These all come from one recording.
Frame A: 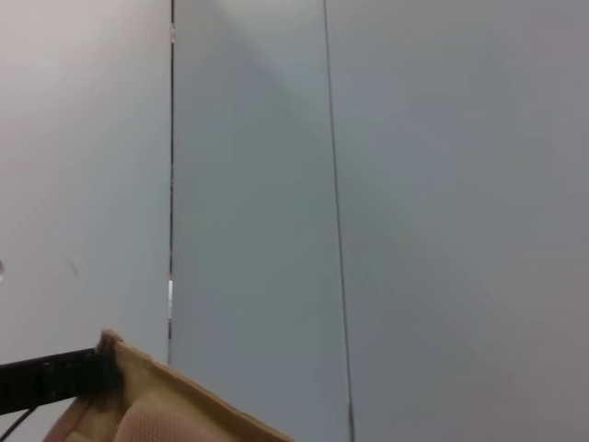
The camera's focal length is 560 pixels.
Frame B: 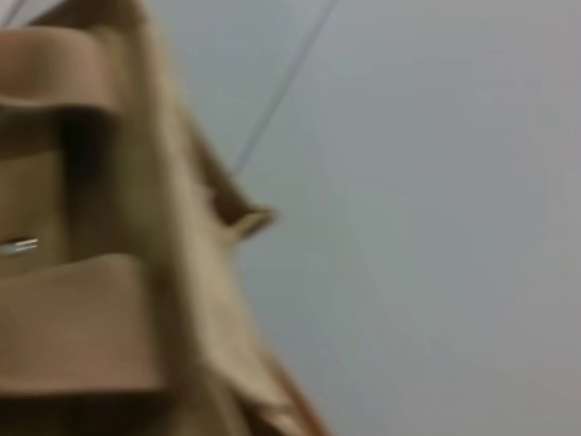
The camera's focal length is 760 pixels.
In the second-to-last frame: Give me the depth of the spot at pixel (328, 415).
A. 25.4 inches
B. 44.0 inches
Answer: A
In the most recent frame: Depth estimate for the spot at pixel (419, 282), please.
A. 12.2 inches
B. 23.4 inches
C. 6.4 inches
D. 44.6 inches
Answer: B
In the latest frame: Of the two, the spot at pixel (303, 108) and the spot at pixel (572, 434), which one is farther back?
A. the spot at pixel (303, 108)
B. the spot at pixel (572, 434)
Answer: A
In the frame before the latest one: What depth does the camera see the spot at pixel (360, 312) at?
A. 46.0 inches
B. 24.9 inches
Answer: B
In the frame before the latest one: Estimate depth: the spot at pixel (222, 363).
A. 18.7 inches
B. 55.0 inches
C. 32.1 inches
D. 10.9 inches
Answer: C
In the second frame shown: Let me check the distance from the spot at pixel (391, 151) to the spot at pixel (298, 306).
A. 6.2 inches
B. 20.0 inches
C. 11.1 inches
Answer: A
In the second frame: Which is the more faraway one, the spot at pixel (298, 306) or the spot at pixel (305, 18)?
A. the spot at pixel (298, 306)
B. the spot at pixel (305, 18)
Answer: B
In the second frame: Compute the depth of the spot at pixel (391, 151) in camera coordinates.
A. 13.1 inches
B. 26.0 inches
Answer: B
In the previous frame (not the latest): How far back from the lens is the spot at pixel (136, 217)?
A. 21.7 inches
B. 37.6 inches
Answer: B
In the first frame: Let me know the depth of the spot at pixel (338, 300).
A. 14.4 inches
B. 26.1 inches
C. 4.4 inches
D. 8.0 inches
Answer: B
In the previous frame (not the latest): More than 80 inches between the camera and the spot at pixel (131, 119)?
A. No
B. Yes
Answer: A
